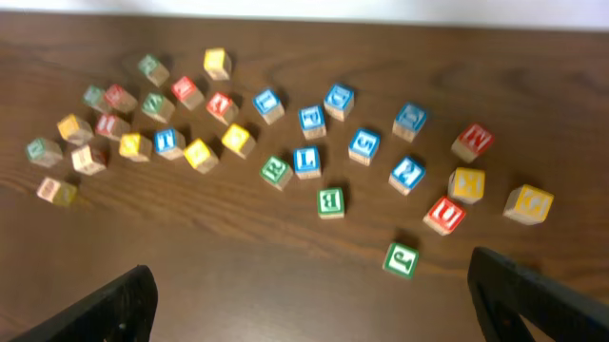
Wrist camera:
Would the centre of the photo get closer to the cube seen at (442, 218) if the cube seen at (442, 218) were nudged slightly leftward? Answer: yes
Which side of the photo is the block seen at (529, 199) not on, right or left? Answer: left
